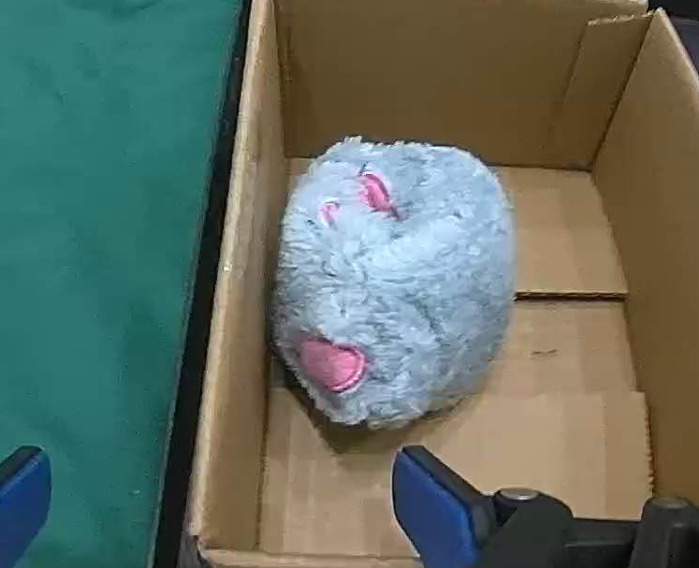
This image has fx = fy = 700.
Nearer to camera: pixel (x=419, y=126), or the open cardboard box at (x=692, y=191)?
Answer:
the open cardboard box at (x=692, y=191)
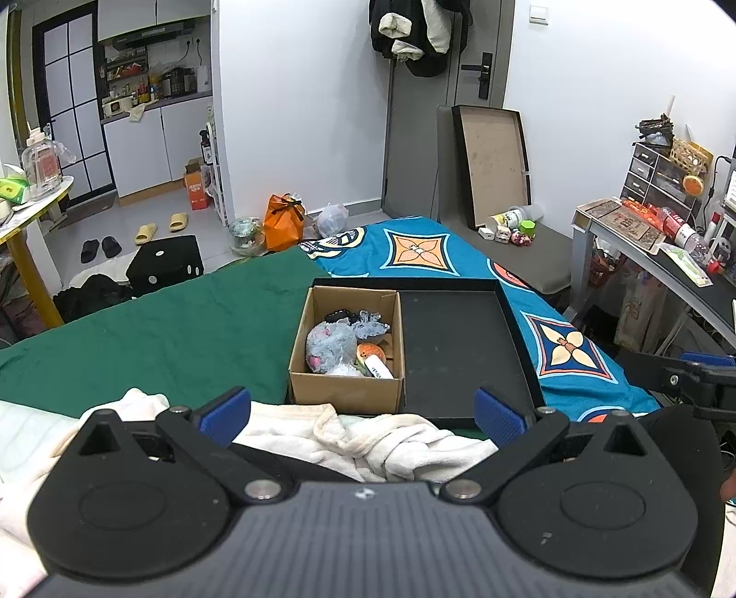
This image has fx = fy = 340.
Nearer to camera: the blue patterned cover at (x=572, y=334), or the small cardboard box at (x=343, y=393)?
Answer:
the small cardboard box
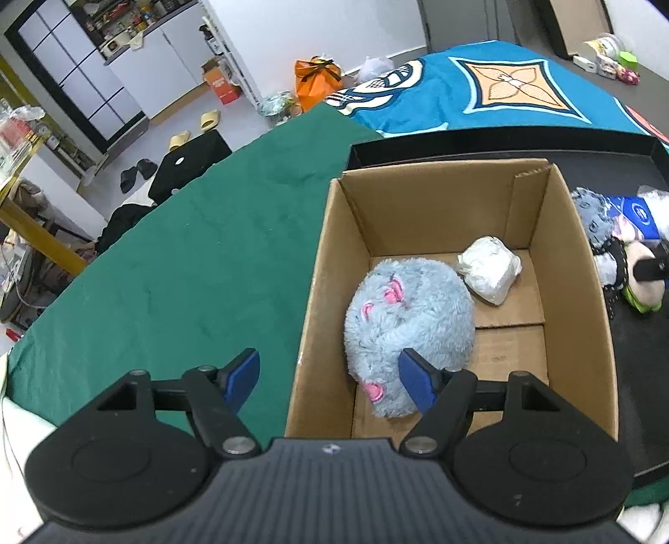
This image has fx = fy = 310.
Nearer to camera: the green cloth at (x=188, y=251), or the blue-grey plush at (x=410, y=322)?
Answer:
the blue-grey plush
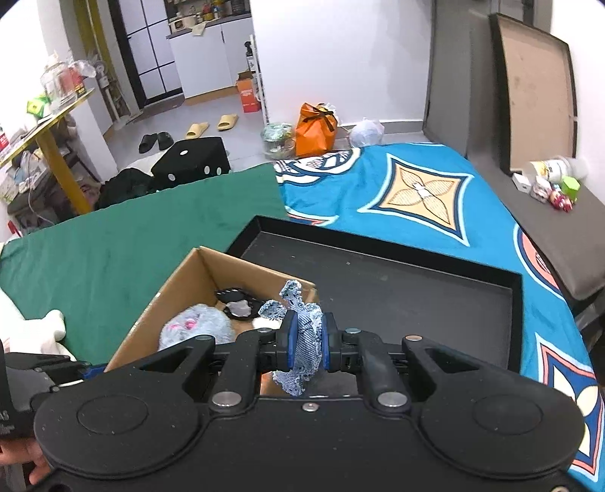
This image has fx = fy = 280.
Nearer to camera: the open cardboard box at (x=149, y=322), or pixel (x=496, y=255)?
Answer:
the open cardboard box at (x=149, y=322)
